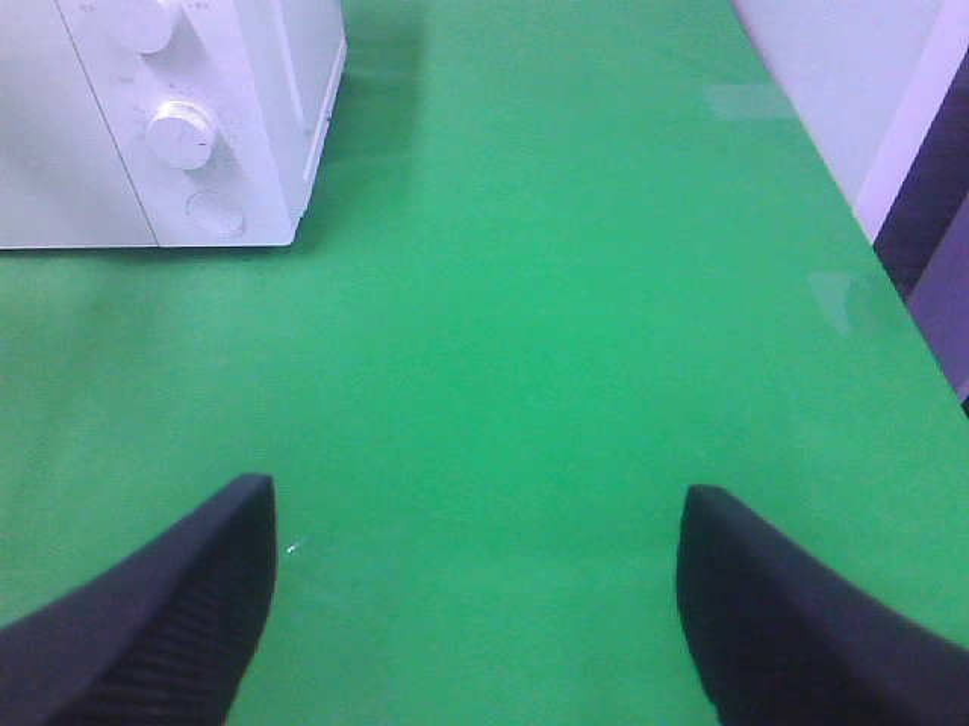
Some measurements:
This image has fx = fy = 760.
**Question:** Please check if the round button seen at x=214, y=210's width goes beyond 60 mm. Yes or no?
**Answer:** no

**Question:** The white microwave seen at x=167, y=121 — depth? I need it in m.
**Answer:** 0.432 m

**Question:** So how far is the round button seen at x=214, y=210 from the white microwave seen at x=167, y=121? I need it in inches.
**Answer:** 2.9 in

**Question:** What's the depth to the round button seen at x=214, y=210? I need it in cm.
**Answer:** 49.2 cm

